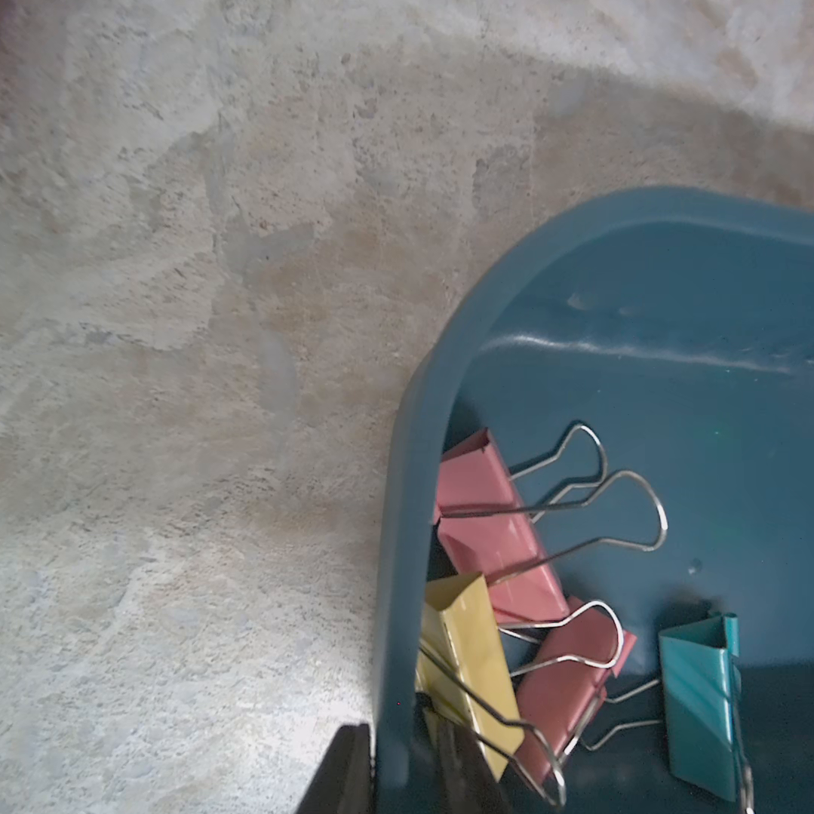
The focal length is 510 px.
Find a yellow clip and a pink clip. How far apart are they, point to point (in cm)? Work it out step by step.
Yellow clip: at (470, 651), depth: about 13.2 cm
Pink clip: at (496, 544), depth: about 14.2 cm
Gap in the image plane: about 2.6 cm
Depth gap = 14.2 - 13.2 = 1.0 cm
Total distance = sqrt(gap in the image plane^2 + depth gap^2) = sqrt(2.6^2 + 1.0^2) = 2.8 cm
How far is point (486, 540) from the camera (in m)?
0.141
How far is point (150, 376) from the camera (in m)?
0.126
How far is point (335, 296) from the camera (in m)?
0.134
